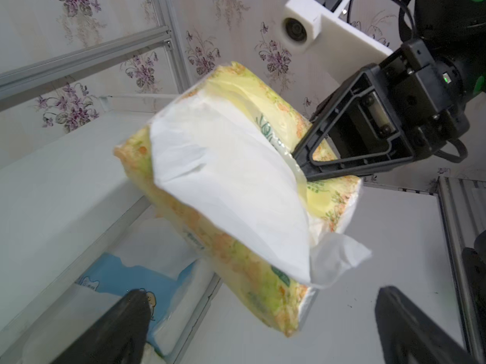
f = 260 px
the blue pack at (138, 277) left-right relation to gripper = Left
the blue pack at (138, 277) z-depth = 11in
